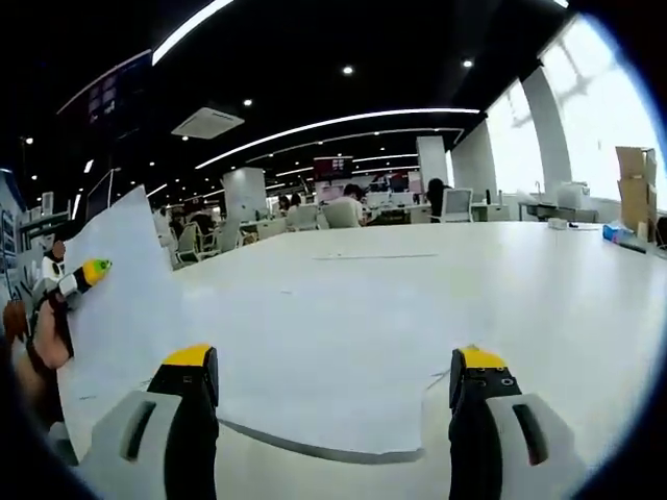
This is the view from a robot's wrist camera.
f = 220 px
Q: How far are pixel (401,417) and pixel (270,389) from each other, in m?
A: Approximately 0.097 meters.
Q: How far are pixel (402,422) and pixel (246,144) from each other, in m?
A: Approximately 5.337 meters.
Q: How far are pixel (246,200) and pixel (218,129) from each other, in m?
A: Approximately 2.505 meters.
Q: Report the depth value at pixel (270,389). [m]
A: Roughly 0.138 meters.
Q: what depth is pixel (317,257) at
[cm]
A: Its depth is about 55.2 centimeters.
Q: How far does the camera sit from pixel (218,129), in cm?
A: I'd say 288.2 centimeters.
